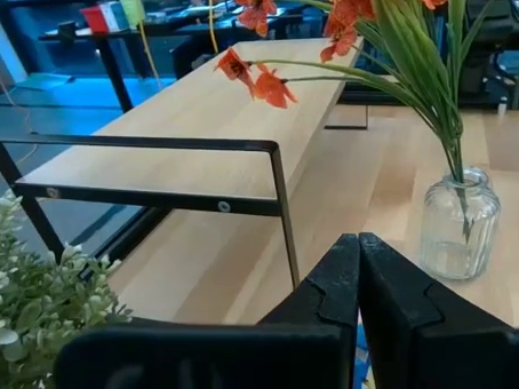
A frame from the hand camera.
Prompt: Hey, how wide's the vase seen at 462,204? Tell me briefly.
Response: Width-wise, the vase seen at 462,204 comes in at 6.0 cm.

